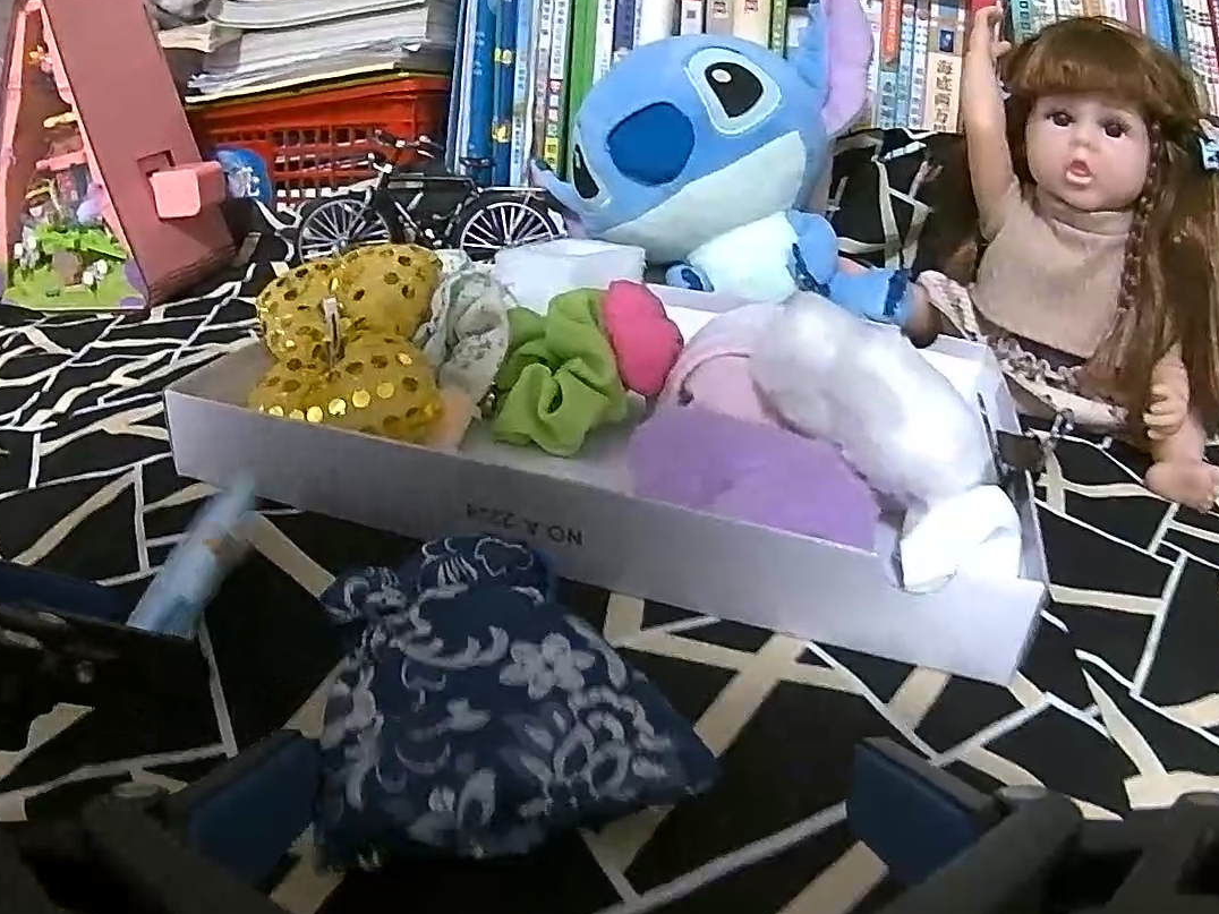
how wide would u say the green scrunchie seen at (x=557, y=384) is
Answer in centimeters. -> Around 4.8 centimeters, I'd say.
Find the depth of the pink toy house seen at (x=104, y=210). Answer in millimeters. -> The pink toy house seen at (x=104, y=210) sits about 473 millimeters away.
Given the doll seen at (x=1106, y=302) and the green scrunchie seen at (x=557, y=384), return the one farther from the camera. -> My answer is the doll.
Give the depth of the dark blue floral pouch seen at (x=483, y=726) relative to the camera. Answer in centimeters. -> It's roughly 15.7 centimeters from the lens.
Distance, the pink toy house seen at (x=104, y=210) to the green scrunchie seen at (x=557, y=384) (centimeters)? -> It's about 38.9 centimeters.
